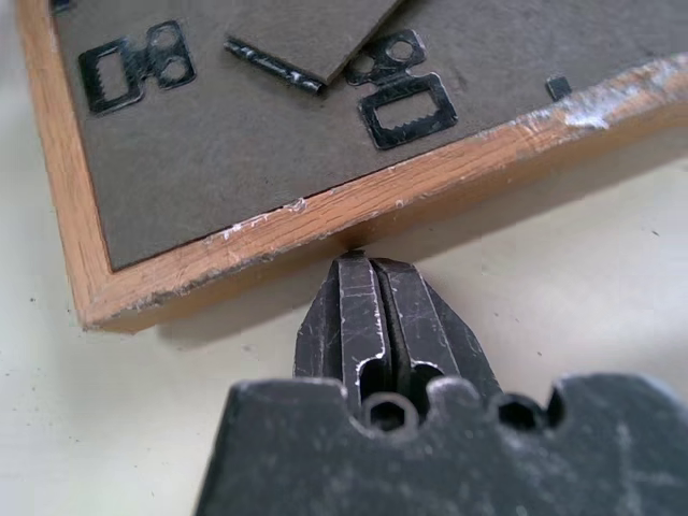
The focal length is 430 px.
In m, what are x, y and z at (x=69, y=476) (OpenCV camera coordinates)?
(-0.070, 0.057, 0.109)

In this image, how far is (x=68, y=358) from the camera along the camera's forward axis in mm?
119

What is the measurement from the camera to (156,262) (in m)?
0.10

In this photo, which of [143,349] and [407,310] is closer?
[407,310]

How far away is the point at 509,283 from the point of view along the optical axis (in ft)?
0.37

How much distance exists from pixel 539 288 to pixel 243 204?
0.08 meters

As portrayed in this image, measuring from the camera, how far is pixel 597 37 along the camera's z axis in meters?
0.10

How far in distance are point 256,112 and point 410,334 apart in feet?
0.22

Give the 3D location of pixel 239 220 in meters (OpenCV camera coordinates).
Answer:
(-0.022, -0.008, 0.096)

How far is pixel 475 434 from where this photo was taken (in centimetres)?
4.8

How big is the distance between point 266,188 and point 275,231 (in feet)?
0.04

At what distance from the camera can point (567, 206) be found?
116mm

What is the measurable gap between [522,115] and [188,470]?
0.12 meters

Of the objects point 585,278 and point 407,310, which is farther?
point 585,278

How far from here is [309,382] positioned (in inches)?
2.06

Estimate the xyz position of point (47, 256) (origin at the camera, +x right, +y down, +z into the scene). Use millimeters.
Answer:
(-89, 0, 129)

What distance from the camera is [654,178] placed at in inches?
4.55

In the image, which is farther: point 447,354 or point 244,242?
point 244,242

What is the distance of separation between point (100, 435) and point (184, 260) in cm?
5.8

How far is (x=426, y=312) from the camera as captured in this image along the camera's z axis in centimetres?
7.4

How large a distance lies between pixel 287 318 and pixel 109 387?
5.3 cm
